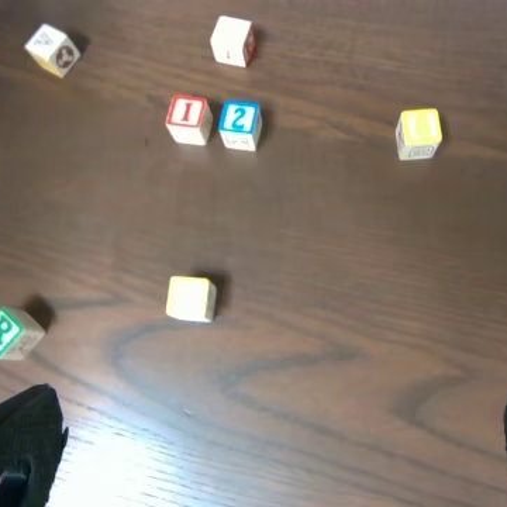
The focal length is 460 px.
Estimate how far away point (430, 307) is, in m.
0.361
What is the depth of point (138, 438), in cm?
35.1
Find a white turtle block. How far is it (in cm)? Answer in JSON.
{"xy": [49, 47], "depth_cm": 42.2}
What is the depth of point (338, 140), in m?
0.407
